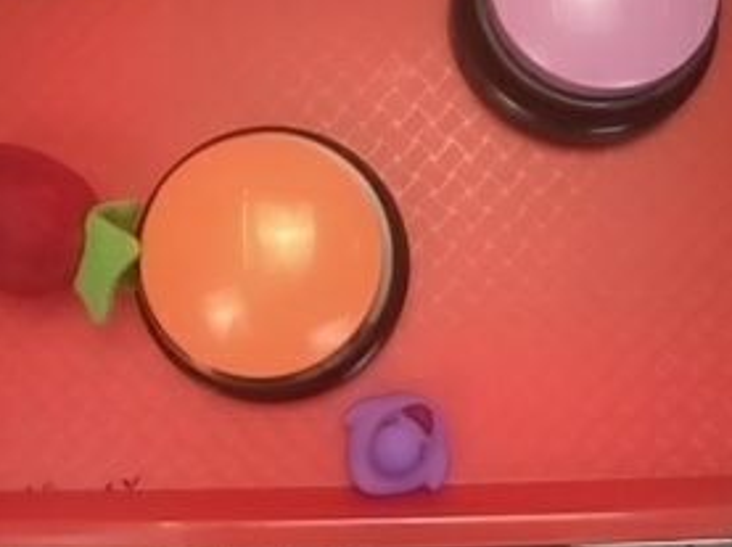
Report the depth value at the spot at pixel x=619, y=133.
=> Its depth is about 0.288 m.
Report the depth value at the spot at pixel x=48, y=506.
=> Its depth is about 0.277 m.
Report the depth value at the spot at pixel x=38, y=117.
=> Its depth is about 0.298 m.
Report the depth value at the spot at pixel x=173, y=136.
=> Its depth is about 0.296 m.
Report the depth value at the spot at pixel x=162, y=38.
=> Its depth is about 0.300 m.
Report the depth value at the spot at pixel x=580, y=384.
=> Its depth is about 0.284 m.
